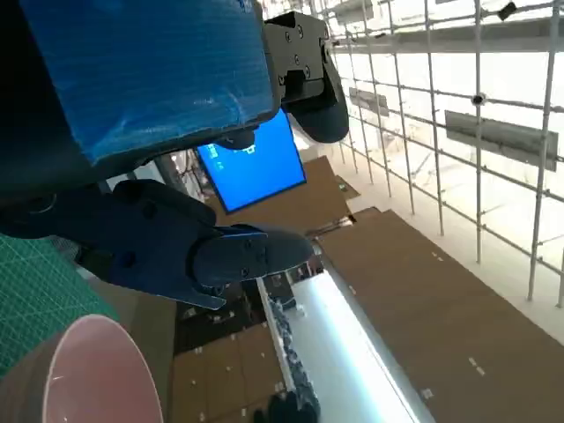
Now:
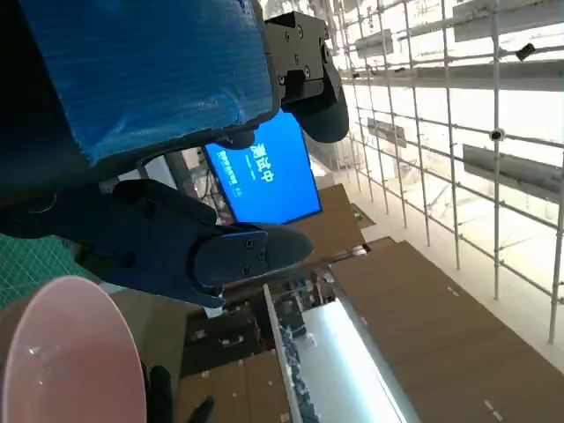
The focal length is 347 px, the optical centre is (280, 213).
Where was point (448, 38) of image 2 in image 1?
[429, 1]
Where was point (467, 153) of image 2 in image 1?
[449, 120]
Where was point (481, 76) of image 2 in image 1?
[462, 38]
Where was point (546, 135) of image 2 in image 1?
[527, 97]
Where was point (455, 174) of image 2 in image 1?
[437, 141]
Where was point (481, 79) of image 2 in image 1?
[462, 42]
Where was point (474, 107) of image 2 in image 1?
[456, 72]
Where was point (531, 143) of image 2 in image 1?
[513, 106]
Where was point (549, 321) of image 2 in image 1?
[528, 280]
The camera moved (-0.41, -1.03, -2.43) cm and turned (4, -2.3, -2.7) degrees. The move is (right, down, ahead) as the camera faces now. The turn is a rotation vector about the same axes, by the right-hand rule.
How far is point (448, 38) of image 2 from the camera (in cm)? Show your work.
Match in image 1: (429, 1)
Lens distortion: small
Corrected for the turn = (429, 1) rotated by (-4, 2.3, 2.7) degrees = (449, 37)
Parallax in x = 449 - 448 = 1 px, too small to triangulate
Depth by eye ≈ 334.5 cm
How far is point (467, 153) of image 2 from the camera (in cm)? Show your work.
Match in image 1: (449, 120)
Lens distortion: small
Corrected for the turn = (449, 120) rotated by (-4, 2.3, 2.7) degrees = (467, 152)
Parallax in y = 152 - 153 = -1 px, too small to triangulate
Depth by eye ≈ 356.7 cm
